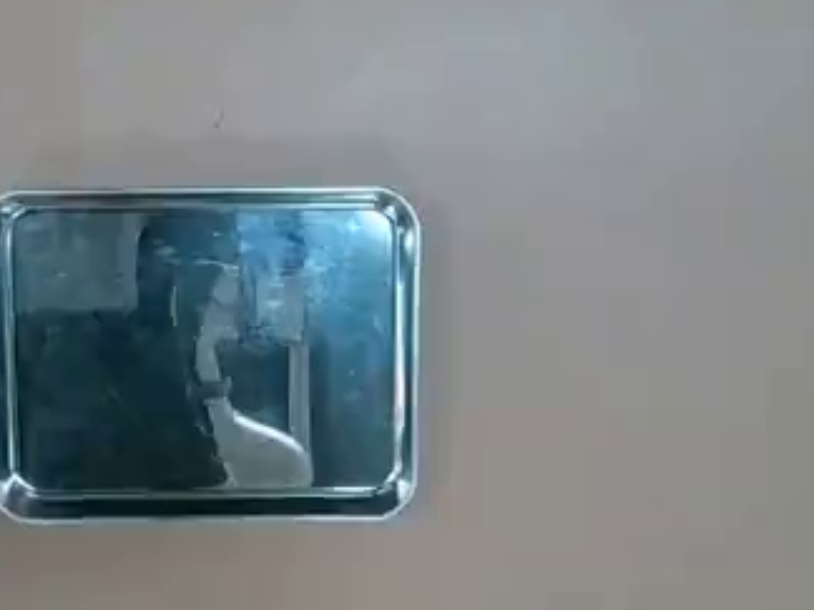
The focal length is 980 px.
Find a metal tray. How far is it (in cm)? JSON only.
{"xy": [202, 350], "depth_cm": 60.3}
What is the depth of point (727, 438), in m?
0.612
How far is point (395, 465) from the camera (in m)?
0.611
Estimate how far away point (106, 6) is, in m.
0.588
